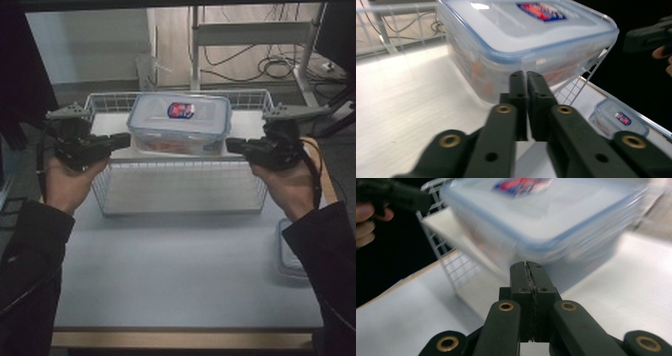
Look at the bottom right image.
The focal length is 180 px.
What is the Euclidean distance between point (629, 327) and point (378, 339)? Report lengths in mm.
509 millimeters
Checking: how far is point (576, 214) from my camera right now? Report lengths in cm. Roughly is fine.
19 centimeters
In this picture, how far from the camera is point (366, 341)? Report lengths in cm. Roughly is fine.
39 centimeters
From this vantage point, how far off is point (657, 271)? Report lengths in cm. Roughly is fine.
43 centimeters
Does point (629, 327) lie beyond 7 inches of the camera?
yes
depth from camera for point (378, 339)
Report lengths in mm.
387 millimeters
